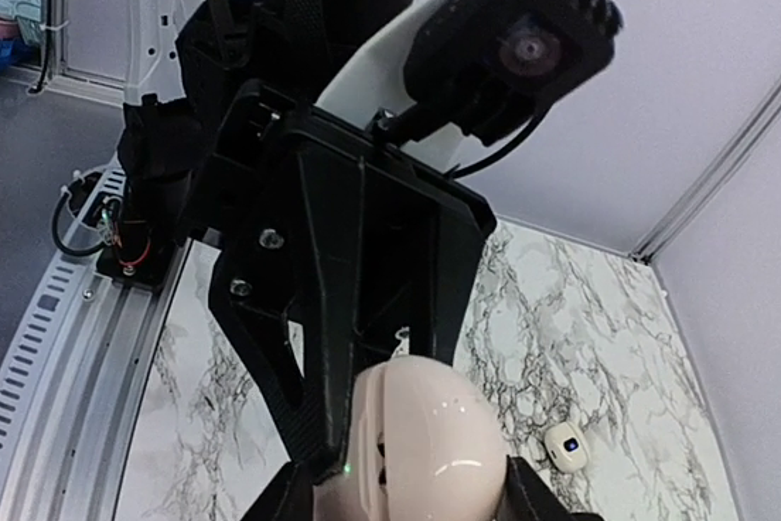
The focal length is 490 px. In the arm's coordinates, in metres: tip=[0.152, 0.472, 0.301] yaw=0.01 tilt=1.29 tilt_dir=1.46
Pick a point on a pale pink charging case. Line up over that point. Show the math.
Pale pink charging case: at (405, 511)
Spot straight below the gripper: (406, 483)
Offset right in the image ≈ -0.004 m
Offset up in the image ≈ -0.009 m
Image right, in the arm's axes = (cos(yaw), sin(yaw)) = (cos(0.01), sin(0.01)) = (1.000, 0.010)
Image up, in the arm's axes = (-sin(yaw), cos(yaw)) = (-0.010, 1.000)
Move = offset right × image right + offset up × image up = -0.004 × (1.000, 0.010) + (-0.009) × (-0.010, 1.000) = (-0.004, -0.009) m
Goal = tip + move = (0.152, 0.472) + (-0.004, -0.009) = (0.148, 0.463) m
Length of the move = √((-0.004)² + (-0.009)²) = 0.010 m
Lined up before the move (within 0.02 m)? 0.010 < 0.02, so yes
